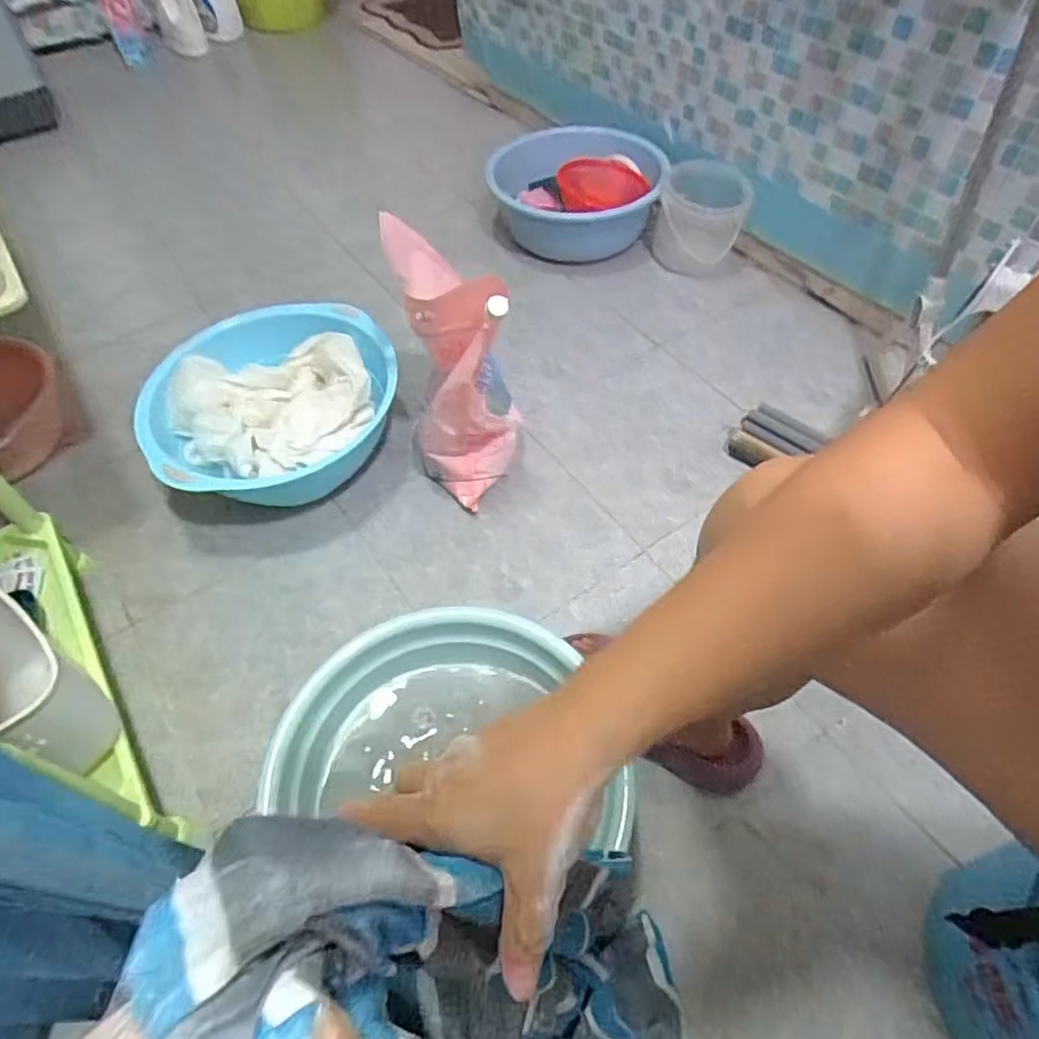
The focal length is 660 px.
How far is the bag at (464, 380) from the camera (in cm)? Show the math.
Edges: (421, 235), (470, 512)
Actual size: about 37.4 cm
Size in pixels = sqrt((470 - 421)^2 + (512 - 235)^2) = 281 px
Depth = focal length * actual size / size in pixels = 660 * 37.4 / 281 = 87.8 cm
